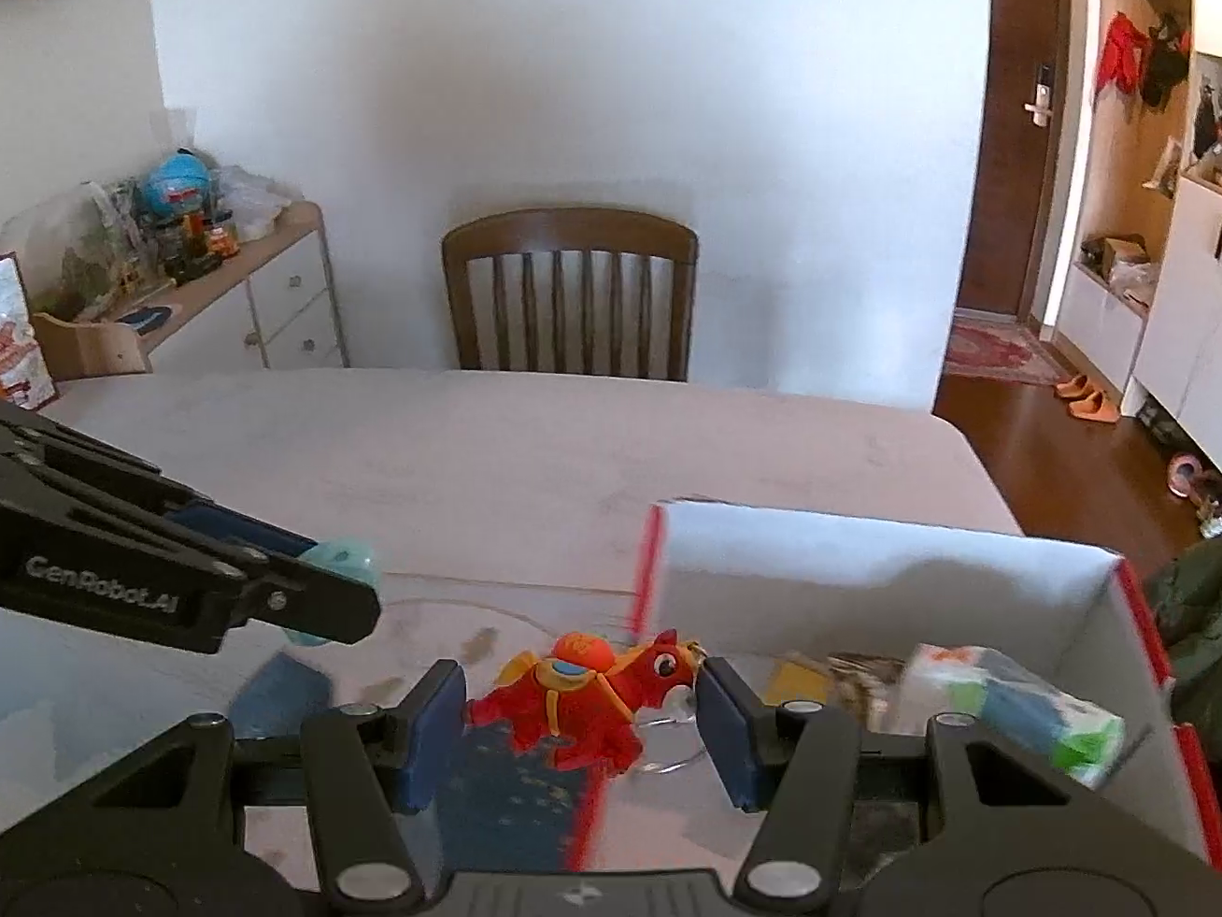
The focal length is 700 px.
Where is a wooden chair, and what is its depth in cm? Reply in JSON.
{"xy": [569, 297], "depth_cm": 126.6}
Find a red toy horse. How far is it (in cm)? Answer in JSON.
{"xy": [588, 704], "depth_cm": 14.2}
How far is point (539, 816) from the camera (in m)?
0.339
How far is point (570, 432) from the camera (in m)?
0.627
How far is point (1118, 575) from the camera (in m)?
0.313
